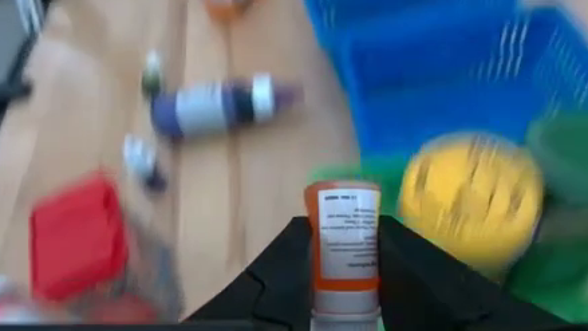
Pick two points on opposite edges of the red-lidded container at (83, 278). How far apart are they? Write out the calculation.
Real size ≈ 5.0 cm
Edge pixels: (30, 255), (137, 246)
Size in pixels = sqrt((137 - 30)^2 + (255 - 246)^2) = 107 px
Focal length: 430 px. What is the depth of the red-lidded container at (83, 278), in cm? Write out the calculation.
Depth = focal length * real size / size in pixels = 430 * 5.0 / 107 = 20.1 cm
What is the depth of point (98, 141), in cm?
37.3
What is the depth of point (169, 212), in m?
0.31
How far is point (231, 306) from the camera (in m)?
0.06
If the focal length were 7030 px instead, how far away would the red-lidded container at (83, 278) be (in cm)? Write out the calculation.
Depth = focal length * real size / size in pixels = 7030 * 5.0 / 107 = 328.5 cm
